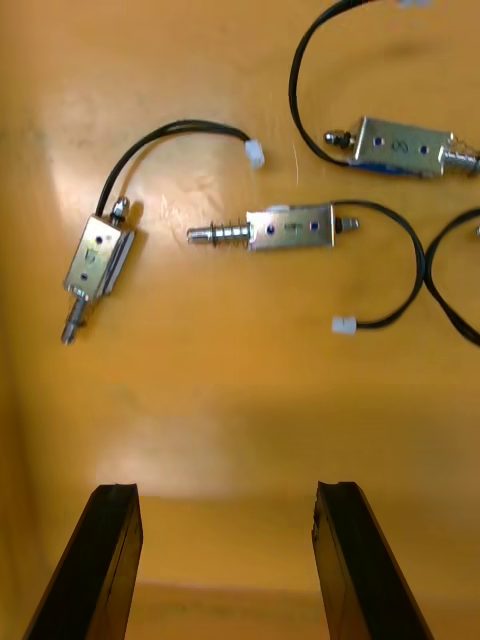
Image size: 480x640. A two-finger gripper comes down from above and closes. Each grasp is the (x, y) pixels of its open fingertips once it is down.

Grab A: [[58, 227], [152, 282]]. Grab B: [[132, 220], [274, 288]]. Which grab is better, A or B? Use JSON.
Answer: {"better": "A", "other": "finger_hits_object"}

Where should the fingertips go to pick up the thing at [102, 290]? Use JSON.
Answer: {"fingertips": [[58, 250], [139, 292]]}

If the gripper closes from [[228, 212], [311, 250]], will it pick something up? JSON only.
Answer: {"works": false, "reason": "too_narrow"}

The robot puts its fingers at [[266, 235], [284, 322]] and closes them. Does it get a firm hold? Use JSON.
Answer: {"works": false, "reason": "finger_hits_object"}

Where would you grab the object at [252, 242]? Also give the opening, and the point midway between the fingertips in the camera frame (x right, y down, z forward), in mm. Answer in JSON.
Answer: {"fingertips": [[259, 185], [280, 275]], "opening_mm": 34, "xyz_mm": [15, -30, 147]}

